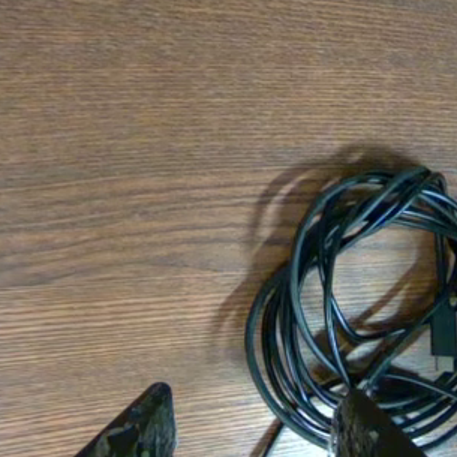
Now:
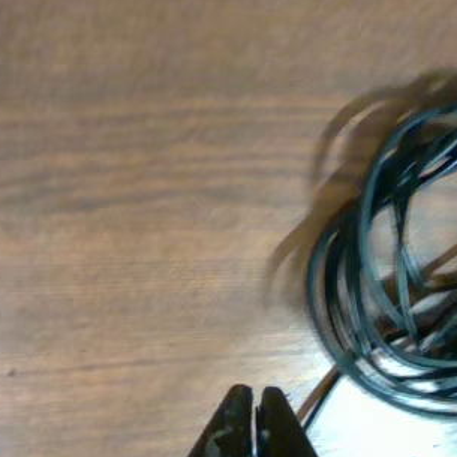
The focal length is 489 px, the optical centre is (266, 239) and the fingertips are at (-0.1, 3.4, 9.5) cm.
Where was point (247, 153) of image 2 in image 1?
[187, 224]
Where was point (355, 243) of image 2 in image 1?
[289, 301]
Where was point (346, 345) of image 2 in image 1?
[287, 394]
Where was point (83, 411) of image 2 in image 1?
out of view
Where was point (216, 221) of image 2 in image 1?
[162, 286]
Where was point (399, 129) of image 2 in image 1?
[323, 197]
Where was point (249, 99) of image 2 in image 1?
[187, 177]
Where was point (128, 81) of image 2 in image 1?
[76, 167]
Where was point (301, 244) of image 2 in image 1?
[241, 304]
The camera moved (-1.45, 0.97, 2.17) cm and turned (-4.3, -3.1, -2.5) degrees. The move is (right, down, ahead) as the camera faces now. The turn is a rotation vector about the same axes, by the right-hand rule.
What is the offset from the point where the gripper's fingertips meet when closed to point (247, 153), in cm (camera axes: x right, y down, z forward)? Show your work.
In image 1: (187, 224)
Lens distortion: small
Without the rotation = (187, 224) rotated by (4.3, 3.1, 2.5) degrees = (215, 184)
Shift in x = 215 - 247 = -32 px
Pixels from centre = 215 - 266 = -51 px
Depth = (focal length · move right - pixels from centre · move ahead) / shift = (489 · (-1.45) - (-51) · 2.17) / (-32) = (-709.05 - (-110.67)) / (-32) = -598.38 / (-32) = 18.7 cm
Right of the camera = (x - centre x) · depth / focal length = (247 - 266) · 18.7 / 489 = -0.7 cm
Down from the camera = (y - centre y) · depth / focal length = (153 - 239) · 18.7 / 489 = -3.3 cm
Offset = (right, down, depth) - fingertips = (-0.7, -3.3, 18.7) - (-0.1, 3.4, 9.5) = (-0.6, -6.7, 9.2) cm
If I closed now, would that point be between the fingertips? no
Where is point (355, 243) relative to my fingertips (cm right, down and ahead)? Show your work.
In image 1: (289, 301)
Lens distortion: small
Without the rotation = (289, 301) rotated by (4.3, 3.1, 2.5) degrees = (313, 266)
Shift in x = 313 - 355 = -42 px
Pixels from centre = 313 - 266 = 47 px
Depth = (focal length · move right - pixels from centre · move ahead) / shift = (489 · (-1.45) - 47 · 2.17) / (-42) = (-709.05 - 101.99) / (-42) = -811.04 / (-42) = 19.3 cm
Right of the camera = (x - centre x) · depth / focal length = (355 - 266) · 19.3 / 489 = 3.5 cm
Down from the camera = (y - centre y) · depth / focal length = (243 - 239) · 19.3 / 489 = 0.2 cm
Offset = (right, down, depth) - fingertips = (3.5, 0.2, 19.3) - (-0.1, 3.4, 9.5) = (3.6, -3.2, 9.8) cm
If I closed now, would that point be between the fingertips? no
